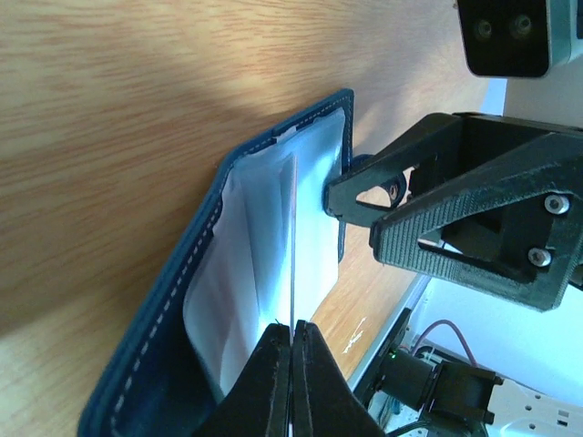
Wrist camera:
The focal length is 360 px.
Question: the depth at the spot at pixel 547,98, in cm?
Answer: 15.0 cm.

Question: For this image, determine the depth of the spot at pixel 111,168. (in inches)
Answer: 3.2 in.

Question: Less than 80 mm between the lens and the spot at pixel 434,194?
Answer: No.

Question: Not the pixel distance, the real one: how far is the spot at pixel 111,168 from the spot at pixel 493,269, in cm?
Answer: 13.3 cm.

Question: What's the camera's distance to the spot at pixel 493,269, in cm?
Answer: 13.4 cm.

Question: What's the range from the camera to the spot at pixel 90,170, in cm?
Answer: 7.7 cm.

